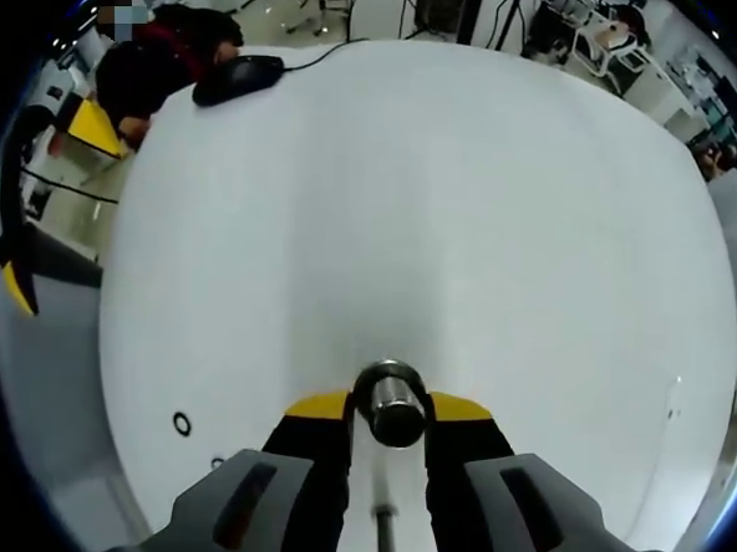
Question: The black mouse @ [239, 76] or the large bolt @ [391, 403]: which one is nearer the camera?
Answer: large bolt

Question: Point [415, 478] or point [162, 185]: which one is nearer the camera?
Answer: point [415, 478]

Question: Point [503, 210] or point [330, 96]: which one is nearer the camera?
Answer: point [503, 210]

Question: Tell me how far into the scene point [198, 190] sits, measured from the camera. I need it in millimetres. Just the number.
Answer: 175

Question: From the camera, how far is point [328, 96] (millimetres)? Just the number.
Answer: 193

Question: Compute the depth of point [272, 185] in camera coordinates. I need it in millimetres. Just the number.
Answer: 171

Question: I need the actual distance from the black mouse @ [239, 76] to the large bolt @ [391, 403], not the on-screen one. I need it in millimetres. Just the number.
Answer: 292

